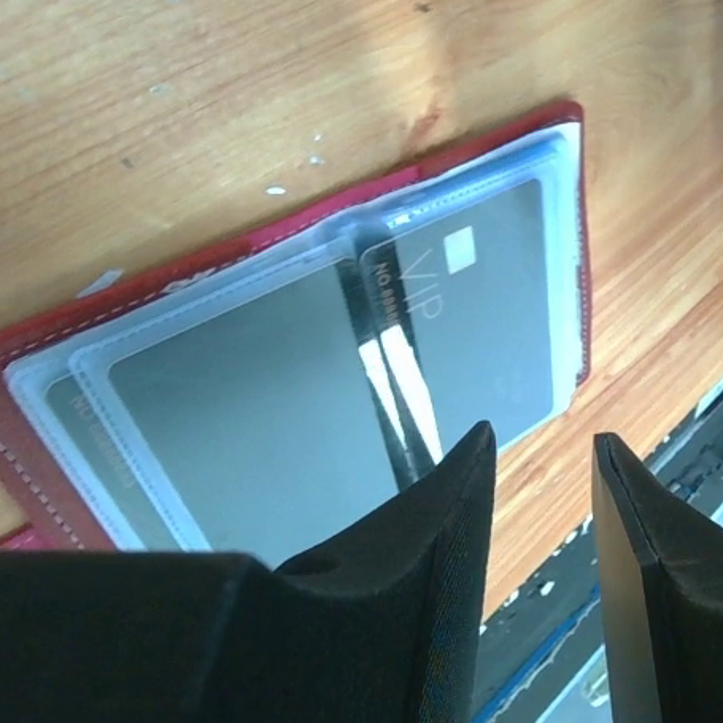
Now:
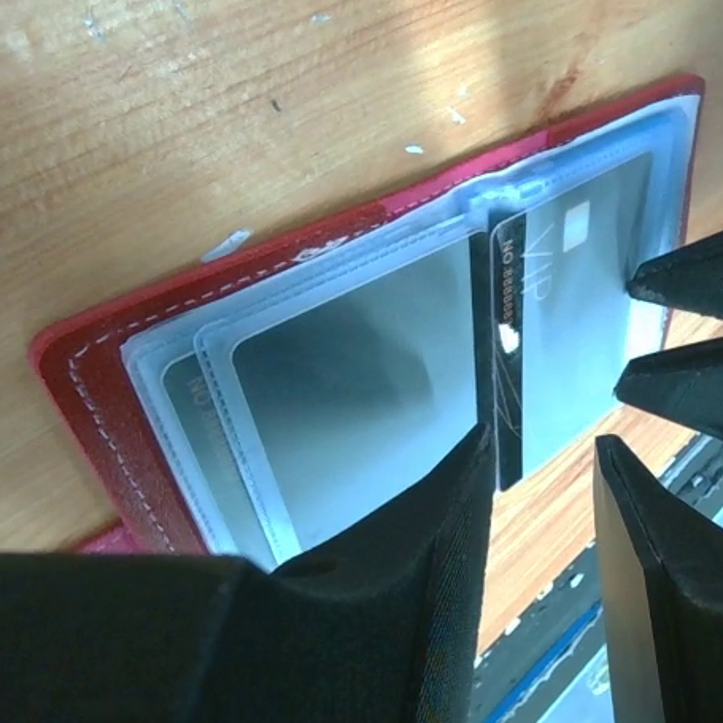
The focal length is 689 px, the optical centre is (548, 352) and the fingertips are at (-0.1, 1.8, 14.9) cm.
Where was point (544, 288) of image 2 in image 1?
[433, 307]
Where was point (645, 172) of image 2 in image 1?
[535, 197]
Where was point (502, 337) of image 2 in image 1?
[390, 352]
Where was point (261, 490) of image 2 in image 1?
[159, 493]
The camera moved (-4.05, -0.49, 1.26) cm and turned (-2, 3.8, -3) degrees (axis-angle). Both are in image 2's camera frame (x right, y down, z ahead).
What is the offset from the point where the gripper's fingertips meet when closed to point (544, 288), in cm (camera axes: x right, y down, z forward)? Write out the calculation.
In image 1: (433, 307)
Lens distortion: small
With the camera's turn undone = (433, 307) rotated by (2, -3.8, 3) degrees = (388, 275)
Shift in x = 388 - 544 = -156 px
Pixels from centre = 388 - 548 = -160 px
Depth = (focal length × move right - pixels from centre × move ahead) / shift = (689 × (-4.05) - (-160) × 1.26) / (-156) = (-2790.45 - (-201.6)) / (-156) = -2588.85 / (-156) = 16.6 cm
Right of the camera = (x - centre x) × depth / focal length = (544 - 548) × 16.6 / 689 = -0.1 cm
Down from the camera = (y - centre y) × depth / focal length = (288 - 352) × 16.6 / 689 = -1.5 cm
Offset = (right, down, depth) - fingertips = (-0.1, -1.5, 16.6) - (-0.1, 1.8, 14.9) = (0.0, -3.3, 1.7) cm
Would closing now pinch that exact spot? no
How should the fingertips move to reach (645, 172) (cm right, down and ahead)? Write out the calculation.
In image 1: (535, 197)
Lens distortion: small
With the camera's turn undone = (535, 197) rotated by (2, -3.8, 3) degrees = (498, 169)
Shift in x = 498 - 645 = -147 px
Pixels from centre = 498 - 548 = -50 px
Depth = (focal length × move right - pixels from centre × move ahead) / shift = (689 × (-4.05) - (-50) × 1.26) / (-147) = (-2790.45 - (-63)) / (-147) = -2727.45 / (-147) = 18.6 cm
Right of the camera = (x - centre x) × depth / focal length = (645 - 548) × 18.6 / 689 = 2.6 cm
Down from the camera = (y - centre y) × depth / focal length = (172 - 352) × 18.6 / 689 = -4.9 cm
Offset = (right, down, depth) - fingertips = (2.6, -4.9, 18.6) - (-0.1, 1.8, 14.9) = (2.7, -6.7, 3.7) cm
Would closing now pinch that exact spot? no
